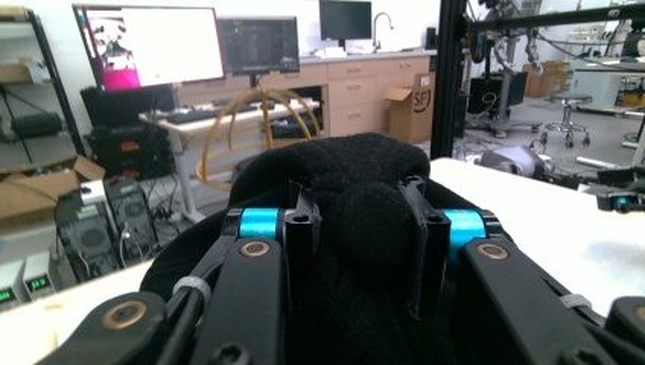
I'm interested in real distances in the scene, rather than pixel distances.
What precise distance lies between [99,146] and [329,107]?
1.93 meters

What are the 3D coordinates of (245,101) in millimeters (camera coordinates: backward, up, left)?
(-1913, 472, 447)

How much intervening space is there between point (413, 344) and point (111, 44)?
179.1cm

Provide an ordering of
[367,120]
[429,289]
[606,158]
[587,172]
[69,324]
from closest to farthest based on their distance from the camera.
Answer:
[429,289], [69,324], [587,172], [606,158], [367,120]

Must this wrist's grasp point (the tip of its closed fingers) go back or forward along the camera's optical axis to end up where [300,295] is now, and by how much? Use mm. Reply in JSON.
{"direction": "back", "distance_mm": 32}

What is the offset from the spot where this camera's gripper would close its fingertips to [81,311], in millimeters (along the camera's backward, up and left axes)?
(-312, -159, 323)

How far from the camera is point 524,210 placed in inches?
24.36

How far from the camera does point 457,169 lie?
2.795 ft

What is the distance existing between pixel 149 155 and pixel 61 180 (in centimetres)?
68.9

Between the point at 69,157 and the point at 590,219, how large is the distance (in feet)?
9.49

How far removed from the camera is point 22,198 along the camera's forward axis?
1956mm

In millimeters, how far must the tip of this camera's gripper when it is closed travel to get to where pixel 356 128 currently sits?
3328

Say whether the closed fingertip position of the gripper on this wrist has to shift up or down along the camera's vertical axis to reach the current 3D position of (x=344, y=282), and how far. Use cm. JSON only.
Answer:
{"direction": "down", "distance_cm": 1.8}

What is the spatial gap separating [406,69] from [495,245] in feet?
12.09

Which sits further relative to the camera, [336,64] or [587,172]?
[336,64]

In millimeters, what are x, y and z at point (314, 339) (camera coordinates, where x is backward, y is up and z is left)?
(-79, -38, 2)

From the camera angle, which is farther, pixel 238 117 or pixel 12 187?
pixel 12 187

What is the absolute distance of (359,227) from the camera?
3.41 inches

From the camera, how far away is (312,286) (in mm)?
83

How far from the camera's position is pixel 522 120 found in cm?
362.3

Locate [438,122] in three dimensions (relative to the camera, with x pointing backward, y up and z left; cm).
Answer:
(-154.8, 28.3, -54.5)

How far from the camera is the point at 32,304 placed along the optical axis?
1.489ft

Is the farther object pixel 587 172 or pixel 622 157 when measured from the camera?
pixel 622 157

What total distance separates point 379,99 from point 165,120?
232.8cm

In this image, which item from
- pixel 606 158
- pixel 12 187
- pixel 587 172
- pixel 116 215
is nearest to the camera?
pixel 116 215

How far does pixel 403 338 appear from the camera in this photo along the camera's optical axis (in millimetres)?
81

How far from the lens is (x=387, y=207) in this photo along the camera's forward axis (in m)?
0.09
